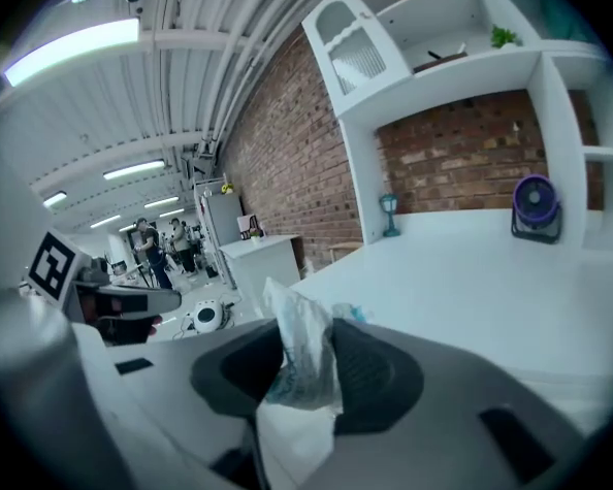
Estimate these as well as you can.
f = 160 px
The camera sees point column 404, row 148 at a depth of 58 cm.
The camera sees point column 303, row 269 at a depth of 158 cm.
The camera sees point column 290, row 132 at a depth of 111 cm.
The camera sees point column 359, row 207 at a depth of 56 cm.
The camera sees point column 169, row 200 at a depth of 405 cm.
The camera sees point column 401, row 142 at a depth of 58 cm.
